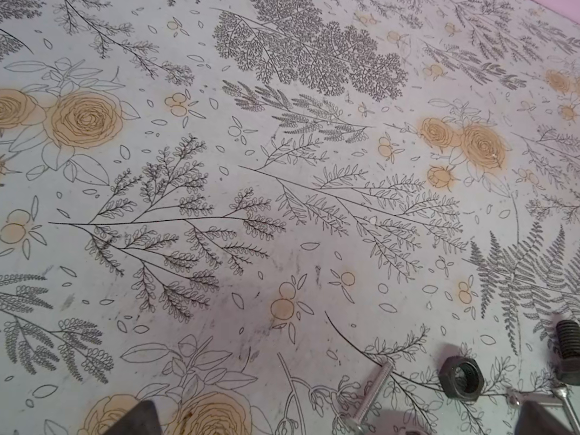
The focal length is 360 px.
Which edge should a side-to-side scan start from, left or right, if the black nut seen at (460,376) is meant to come ahead of the black bolt seen at (579,371)?
left
Which vertical line of a 3x3 composition grid lies closer to the black bolt seen at (579,371): right or left?
right
Suppose I mirror this picture across its horizontal axis. Would the black nut seen at (460,376) then appear on the left or right?
right
